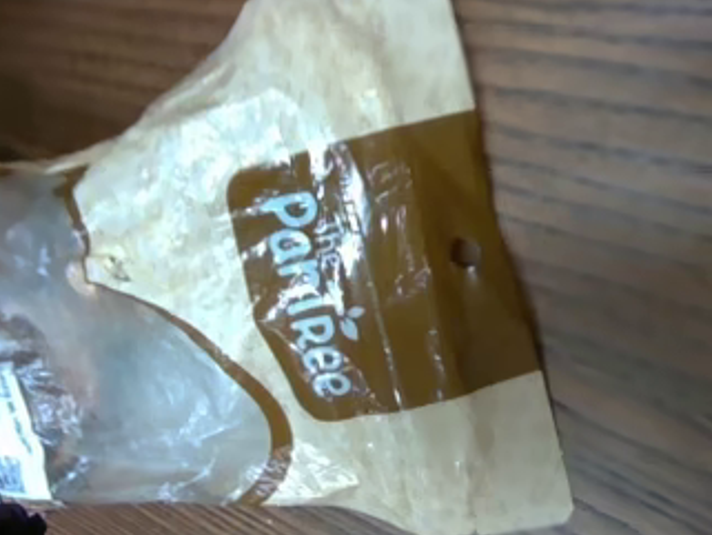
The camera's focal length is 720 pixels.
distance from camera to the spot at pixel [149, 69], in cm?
It's 22.6 cm away.
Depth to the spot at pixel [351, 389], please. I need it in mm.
Depth: 184 mm.
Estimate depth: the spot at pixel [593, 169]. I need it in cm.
Close to 16.9 cm.
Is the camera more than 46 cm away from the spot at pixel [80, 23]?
No.
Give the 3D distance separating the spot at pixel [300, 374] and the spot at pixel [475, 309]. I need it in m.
The distance is about 0.048 m.
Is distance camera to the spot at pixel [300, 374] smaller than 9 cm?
No.
